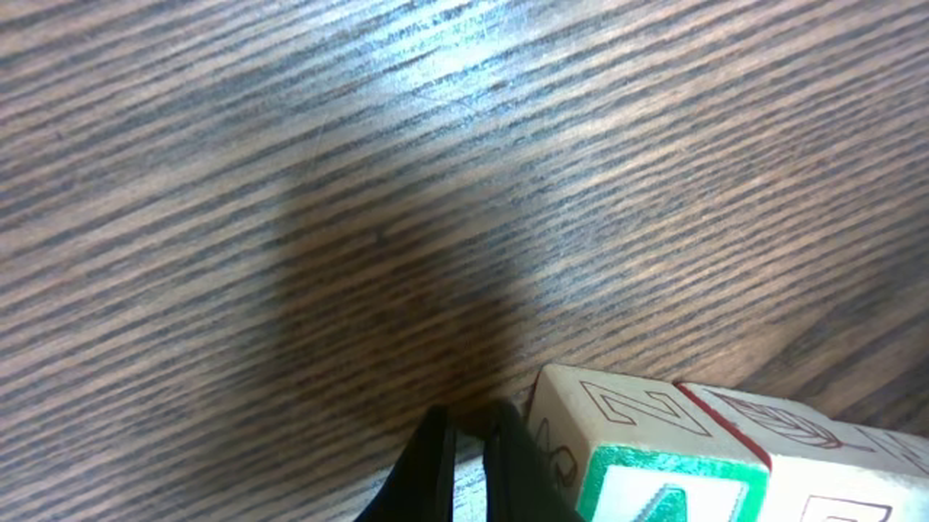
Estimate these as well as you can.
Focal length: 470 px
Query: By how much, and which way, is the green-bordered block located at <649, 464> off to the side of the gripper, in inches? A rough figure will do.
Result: right: 1 inch
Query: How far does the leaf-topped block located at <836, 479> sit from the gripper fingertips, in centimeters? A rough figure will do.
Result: 6 centimeters
